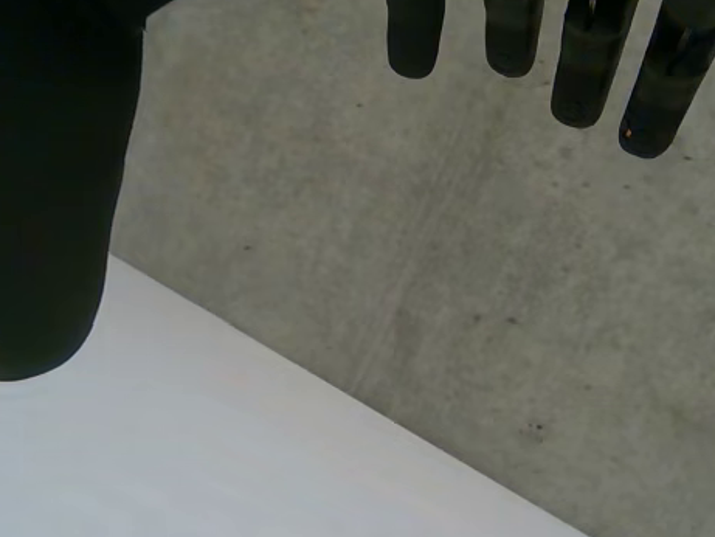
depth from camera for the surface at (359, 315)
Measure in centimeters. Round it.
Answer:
The surface at (359, 315) sits about 74 cm away.
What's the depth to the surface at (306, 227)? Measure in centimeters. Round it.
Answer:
Somewhere near 77 cm.
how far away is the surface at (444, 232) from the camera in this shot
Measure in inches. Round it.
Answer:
About 27 in.
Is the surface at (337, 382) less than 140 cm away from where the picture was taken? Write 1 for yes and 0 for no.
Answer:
1
